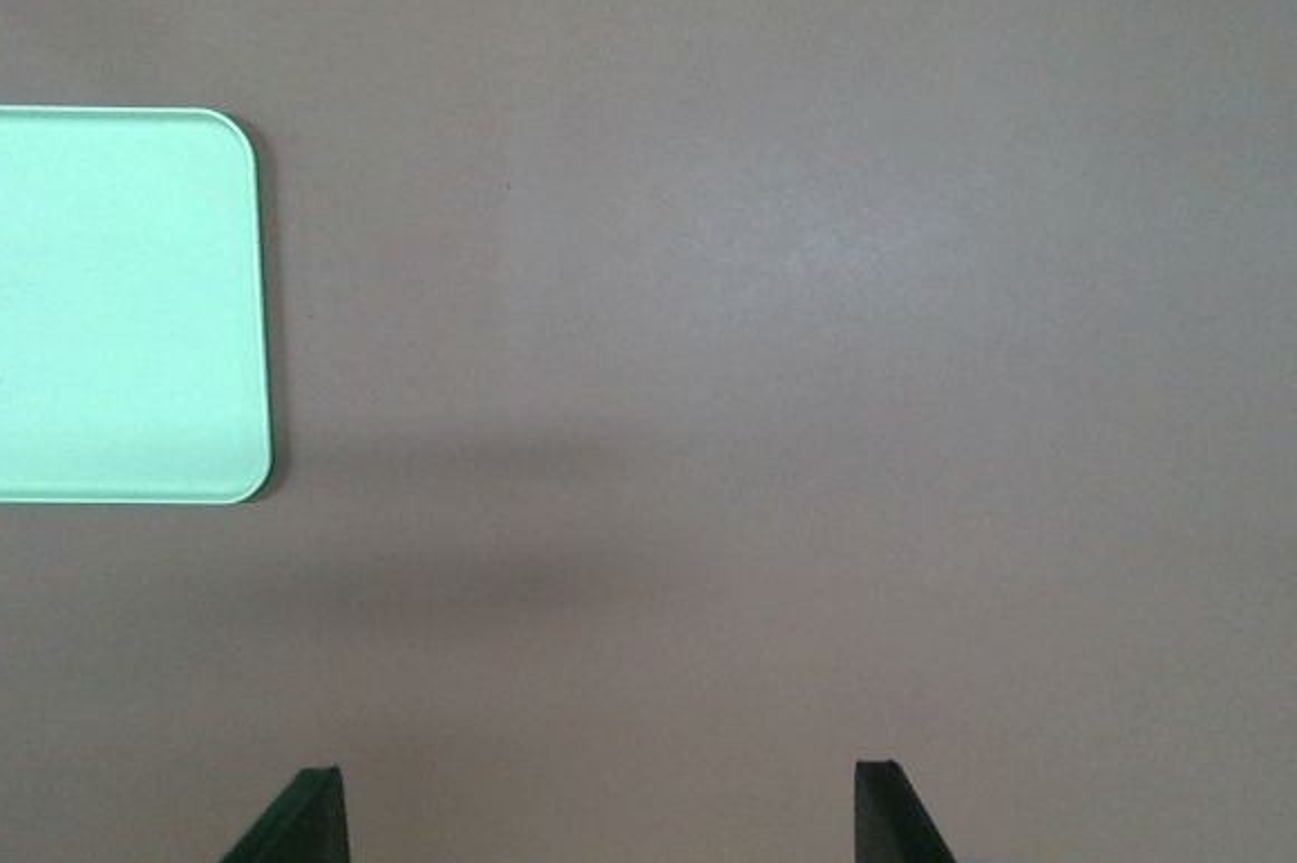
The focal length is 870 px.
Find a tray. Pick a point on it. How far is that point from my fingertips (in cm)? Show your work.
Where the fingertips would meet: at (601, 776), depth ~ 16.4 cm
Tray: at (99, 229), depth ~ 58.4 cm
Forward = object depth - fingertip depth = 58.4 - 16.4 = 42.0 cm
Right of the fingertips ~ -37.0 cm
Down from the fingertips ~ -21.8 cm
Distance = sqrt(forward**2 + right**2 + down**2) = sqrt(42.0**2 + (-37.0)**2 + (-21.8)**2) = 60.1 cm
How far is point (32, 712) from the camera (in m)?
0.639
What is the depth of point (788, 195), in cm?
57.9
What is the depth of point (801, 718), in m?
0.636
